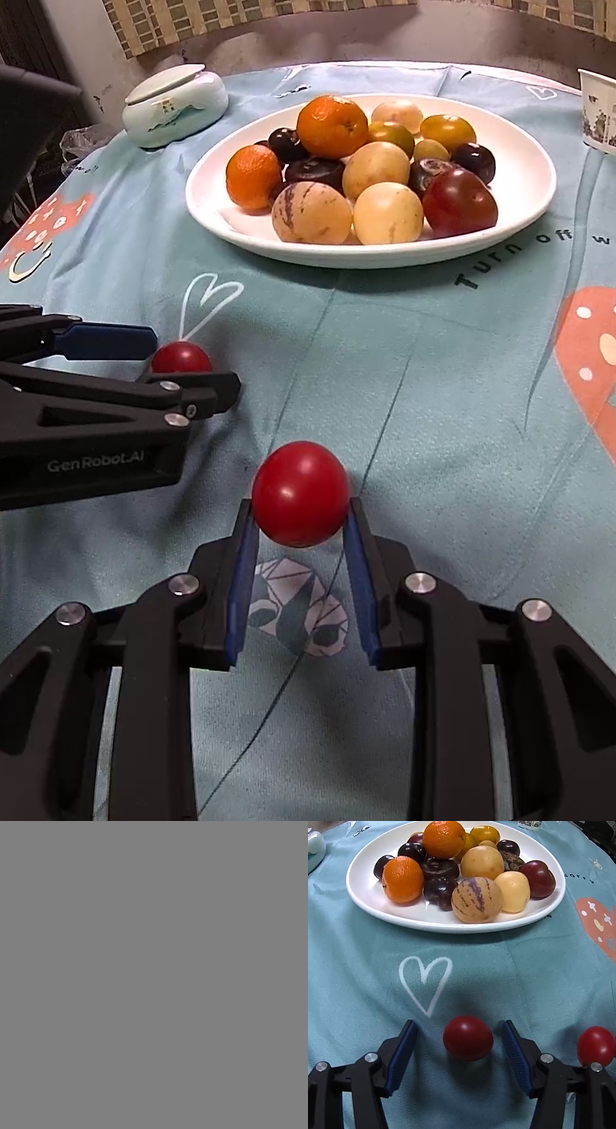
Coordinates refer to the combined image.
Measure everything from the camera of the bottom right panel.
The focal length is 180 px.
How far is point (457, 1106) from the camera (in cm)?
10.4
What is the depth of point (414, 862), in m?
0.133
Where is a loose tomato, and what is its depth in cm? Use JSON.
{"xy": [467, 1042], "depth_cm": 10.2}
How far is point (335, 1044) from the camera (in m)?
0.113
